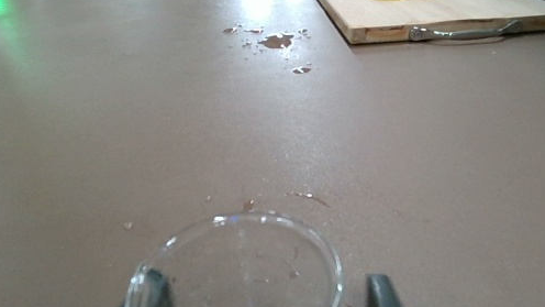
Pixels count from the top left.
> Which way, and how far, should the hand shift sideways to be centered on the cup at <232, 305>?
14 millimetres to the left.
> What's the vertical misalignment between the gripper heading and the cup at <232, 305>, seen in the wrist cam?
4 millimetres down.
